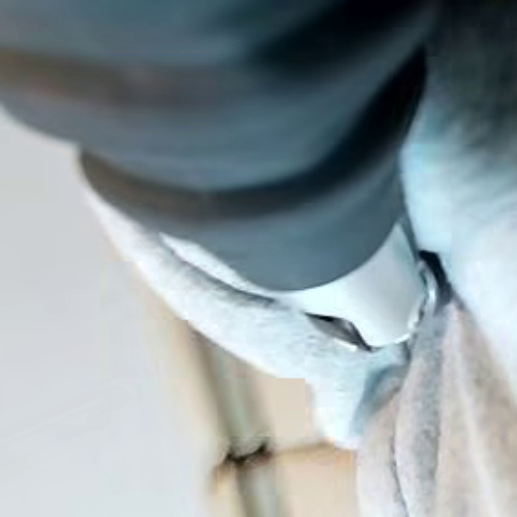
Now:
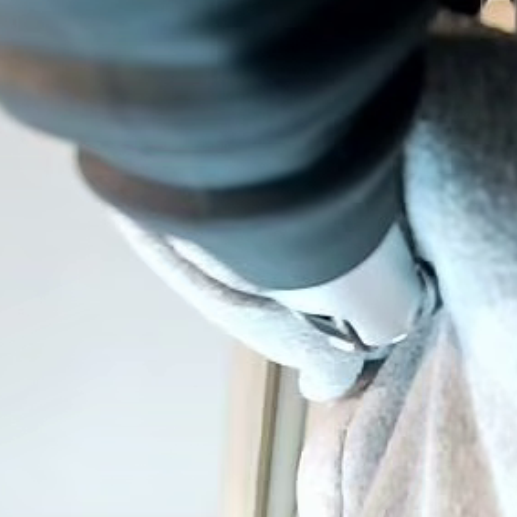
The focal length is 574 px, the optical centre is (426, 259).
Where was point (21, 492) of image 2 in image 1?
out of view
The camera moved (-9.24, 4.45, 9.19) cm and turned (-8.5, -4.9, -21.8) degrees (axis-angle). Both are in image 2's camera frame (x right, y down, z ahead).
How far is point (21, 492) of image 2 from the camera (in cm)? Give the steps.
Match in image 1: out of view, so can't triangulate
Depth ~ 95.8 cm
